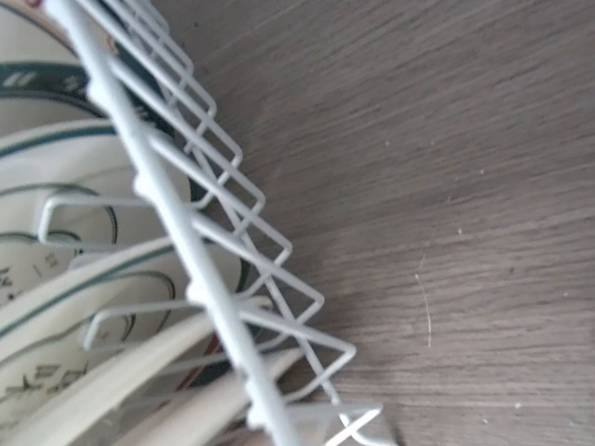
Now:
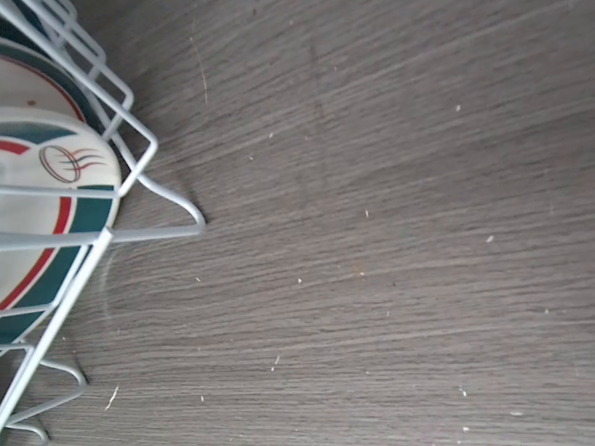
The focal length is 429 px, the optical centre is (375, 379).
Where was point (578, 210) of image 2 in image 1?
out of view
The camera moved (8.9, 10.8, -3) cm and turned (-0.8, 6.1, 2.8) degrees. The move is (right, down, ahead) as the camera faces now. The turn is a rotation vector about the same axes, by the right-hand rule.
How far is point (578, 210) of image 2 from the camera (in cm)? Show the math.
In image 1: out of view, so can't triangulate
Depth ≈ 14.9 cm
